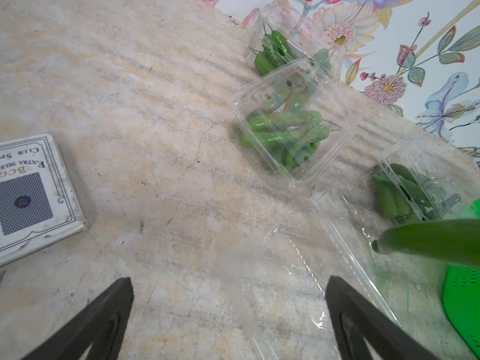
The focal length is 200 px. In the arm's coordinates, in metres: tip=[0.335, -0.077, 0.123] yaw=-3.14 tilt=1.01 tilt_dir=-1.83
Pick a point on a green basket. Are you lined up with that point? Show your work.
Green basket: at (470, 305)
Where the gripper would land, going straight down: (184, 290)
Offset right in the picture ~ 0.380 m
Offset up in the picture ~ -0.018 m
Picture right, in the arm's axes = (cos(yaw), sin(yaw)) = (cos(-3.14), sin(-3.14)) = (-1.000, -0.002)
Picture up, in the arm's axes = (-sin(yaw), cos(yaw)) = (0.002, -1.000)
Move = offset right * picture right + offset up * picture up = 0.380 * (-1.000, -0.002) + (-0.018) * (0.002, -1.000) = (-0.380, 0.017) m
Goal = tip + move = (0.335, -0.077) + (-0.380, 0.017) = (-0.045, -0.060) m
Distance to move = sqrt((-0.380)**2 + 0.017**2) = 0.380 m
Lined up (within 0.02 m)? 0.380 >= 0.02, so no
